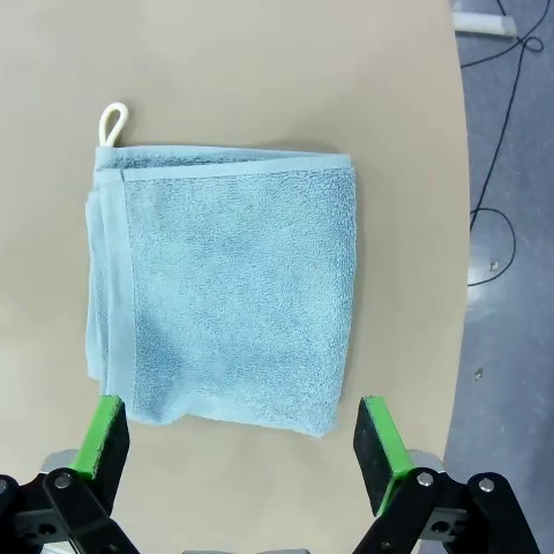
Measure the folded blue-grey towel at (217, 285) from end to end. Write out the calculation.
Physical span ≈ 17.6 cm
Opposite edges: (210, 418), (226, 148)
Span in pixels = √((226 − 210)² + (418 − 148)²) = 270 px
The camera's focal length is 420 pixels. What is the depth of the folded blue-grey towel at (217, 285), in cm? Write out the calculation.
Depth = focal length × physical span ÷ span in pixels = 420 × 17.6 ÷ 270 = 27.4 cm
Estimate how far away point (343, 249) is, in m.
0.234
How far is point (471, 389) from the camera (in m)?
1.184
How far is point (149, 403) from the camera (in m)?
0.265
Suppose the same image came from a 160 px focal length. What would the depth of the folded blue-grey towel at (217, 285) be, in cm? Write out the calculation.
Depth = focal length × physical span ÷ span in pixels = 160 × 17.6 ÷ 270 = 10.4 cm
